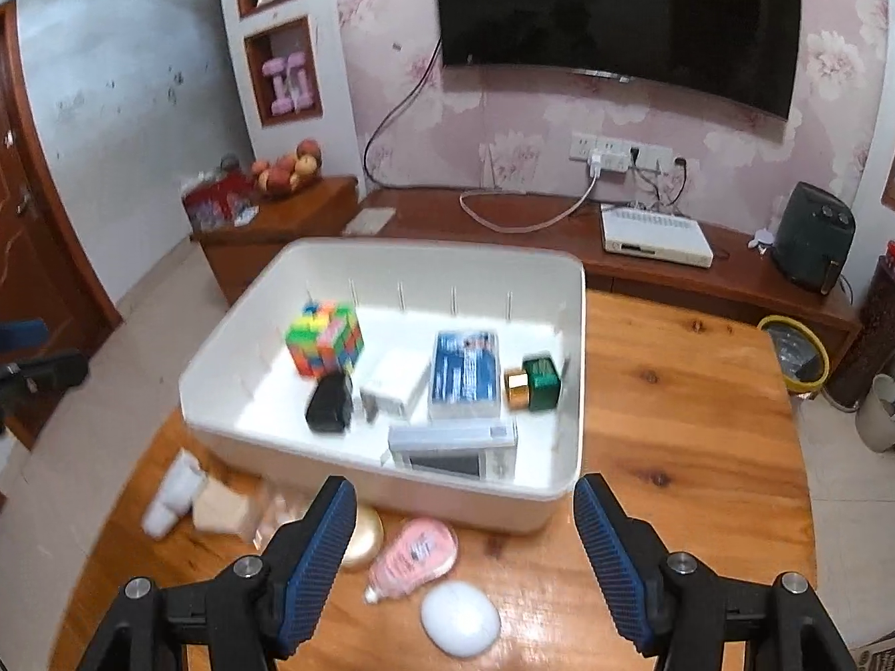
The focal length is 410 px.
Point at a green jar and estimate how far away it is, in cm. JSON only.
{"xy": [537, 382], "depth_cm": 32.3}
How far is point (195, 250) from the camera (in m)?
1.997
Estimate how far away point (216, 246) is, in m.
1.109
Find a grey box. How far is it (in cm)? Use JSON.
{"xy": [453, 445], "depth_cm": 26.8}
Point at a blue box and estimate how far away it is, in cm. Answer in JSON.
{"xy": [465, 374], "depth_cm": 33.7}
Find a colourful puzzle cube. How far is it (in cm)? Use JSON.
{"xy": [325, 336], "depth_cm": 34.7}
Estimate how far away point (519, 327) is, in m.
0.418
